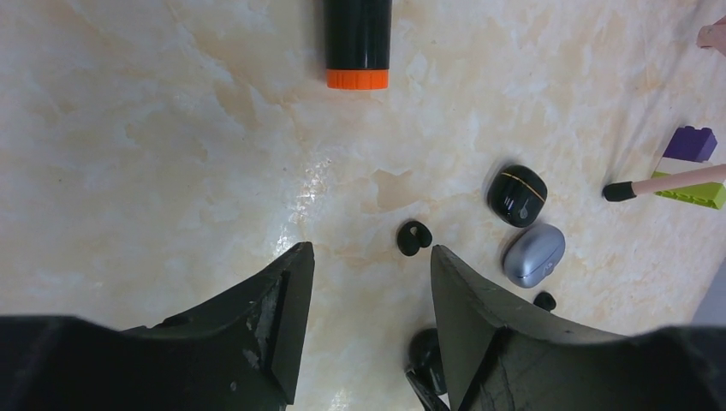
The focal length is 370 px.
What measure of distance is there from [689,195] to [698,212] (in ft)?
0.661

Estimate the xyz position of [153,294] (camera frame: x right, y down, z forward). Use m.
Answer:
(-0.112, 0.047, 0.191)

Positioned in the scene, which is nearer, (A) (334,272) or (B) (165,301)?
(B) (165,301)

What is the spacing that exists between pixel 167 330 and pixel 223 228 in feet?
0.476

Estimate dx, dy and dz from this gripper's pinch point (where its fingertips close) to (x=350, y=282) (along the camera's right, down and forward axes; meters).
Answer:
(-0.013, 0.034, 0.105)

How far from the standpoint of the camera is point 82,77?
152 millimetres

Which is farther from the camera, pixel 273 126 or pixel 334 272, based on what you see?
pixel 334 272

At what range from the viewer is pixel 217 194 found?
0.192 metres

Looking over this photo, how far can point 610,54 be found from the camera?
0.328 m

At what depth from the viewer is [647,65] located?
364 millimetres

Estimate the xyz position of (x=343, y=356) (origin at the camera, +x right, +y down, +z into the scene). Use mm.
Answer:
(-19, 111, 270)

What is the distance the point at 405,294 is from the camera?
11.21 inches

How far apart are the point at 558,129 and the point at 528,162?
1.68 inches

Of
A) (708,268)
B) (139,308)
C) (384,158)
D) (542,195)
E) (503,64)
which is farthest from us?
(708,268)

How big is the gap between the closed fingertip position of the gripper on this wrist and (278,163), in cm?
8.6

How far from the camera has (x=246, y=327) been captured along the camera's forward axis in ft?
0.235

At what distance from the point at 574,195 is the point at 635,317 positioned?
0.316 m

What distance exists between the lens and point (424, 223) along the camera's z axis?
0.273m

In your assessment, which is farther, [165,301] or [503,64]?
[503,64]

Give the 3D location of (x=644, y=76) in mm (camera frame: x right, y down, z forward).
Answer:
(277, -129, 367)

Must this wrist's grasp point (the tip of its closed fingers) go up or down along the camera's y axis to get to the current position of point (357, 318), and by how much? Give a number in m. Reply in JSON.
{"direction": "down", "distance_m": 0.063}

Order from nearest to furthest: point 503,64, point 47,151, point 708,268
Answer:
point 47,151 → point 503,64 → point 708,268

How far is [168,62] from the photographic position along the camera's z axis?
16.5 cm

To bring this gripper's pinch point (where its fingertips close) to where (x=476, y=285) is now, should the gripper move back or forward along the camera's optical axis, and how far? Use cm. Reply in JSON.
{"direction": "back", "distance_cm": 5.0}

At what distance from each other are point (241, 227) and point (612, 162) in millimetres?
376

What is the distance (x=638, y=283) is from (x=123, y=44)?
62.5 cm

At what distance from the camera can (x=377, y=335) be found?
28.2 cm
